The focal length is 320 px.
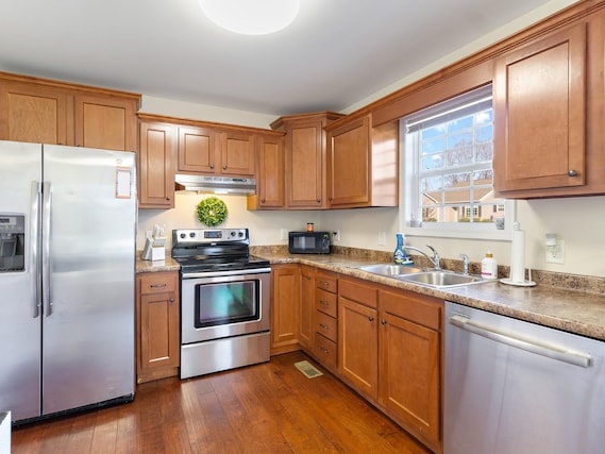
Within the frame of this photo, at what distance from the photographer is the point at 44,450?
1.72 meters

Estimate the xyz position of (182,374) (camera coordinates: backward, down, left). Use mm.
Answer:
(-2519, 1178, 961)

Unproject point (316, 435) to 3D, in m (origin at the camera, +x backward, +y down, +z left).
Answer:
(-1.89, 1.23, -0.08)

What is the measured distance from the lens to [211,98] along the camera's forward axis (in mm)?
3094

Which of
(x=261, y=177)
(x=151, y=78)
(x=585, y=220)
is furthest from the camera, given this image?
(x=261, y=177)

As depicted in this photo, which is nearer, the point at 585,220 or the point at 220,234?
the point at 585,220

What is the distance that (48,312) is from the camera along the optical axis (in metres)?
1.93

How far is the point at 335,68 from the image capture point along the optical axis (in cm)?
250

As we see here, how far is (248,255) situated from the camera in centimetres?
327

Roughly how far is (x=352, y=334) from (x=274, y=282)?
2.95ft

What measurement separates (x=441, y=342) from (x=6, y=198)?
257 cm

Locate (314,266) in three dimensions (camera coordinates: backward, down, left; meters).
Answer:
(-2.79, 0.34, -0.10)

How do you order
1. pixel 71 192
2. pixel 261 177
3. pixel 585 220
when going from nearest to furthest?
1. pixel 585 220
2. pixel 71 192
3. pixel 261 177

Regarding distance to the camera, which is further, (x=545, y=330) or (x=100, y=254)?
(x=100, y=254)

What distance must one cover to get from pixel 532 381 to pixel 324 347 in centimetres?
158

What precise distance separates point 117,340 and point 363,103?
2.91m

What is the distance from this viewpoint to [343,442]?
1.83 meters

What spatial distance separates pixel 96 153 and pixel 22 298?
0.99 metres

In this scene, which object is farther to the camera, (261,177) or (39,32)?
(261,177)

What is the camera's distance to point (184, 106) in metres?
3.19

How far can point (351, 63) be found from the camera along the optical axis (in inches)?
95.4

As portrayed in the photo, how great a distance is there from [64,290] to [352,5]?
95.1 inches

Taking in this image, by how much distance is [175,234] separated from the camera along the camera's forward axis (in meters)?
3.05
